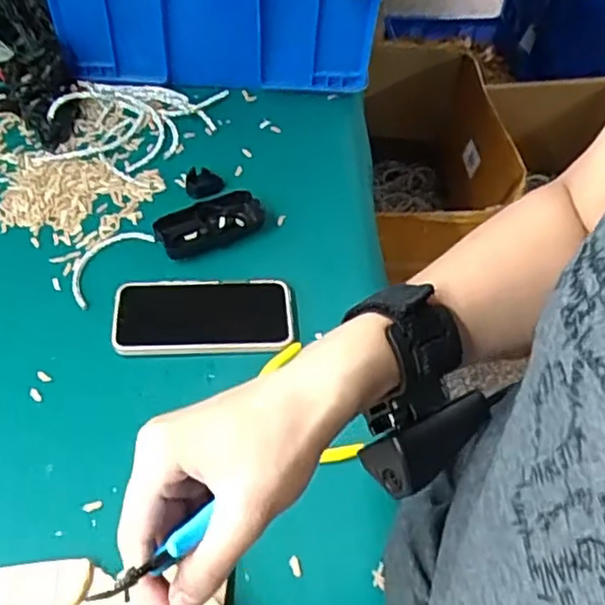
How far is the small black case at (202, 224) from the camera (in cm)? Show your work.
Edges: (158, 241), (263, 207)
True span parallel to the image plane: about 11.5 cm
Span in pixels = sqrt((263 - 158)^2 + (241 - 207)^2) = 110 px
Focal length: about 650 px
Depth = focal length * true span / span in pixels = 650 * 11.5 / 110 = 68.0 cm
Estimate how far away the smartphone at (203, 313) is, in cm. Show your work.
Edges: (112, 321), (294, 316)
True span parallel to the image plane: about 17.0 cm
Span in pixels = sqrt((294 - 112)^2 + (321 - 316)^2) = 182 px
Depth = focal length * true span / span in pixels = 650 * 17.0 / 182 = 60.7 cm
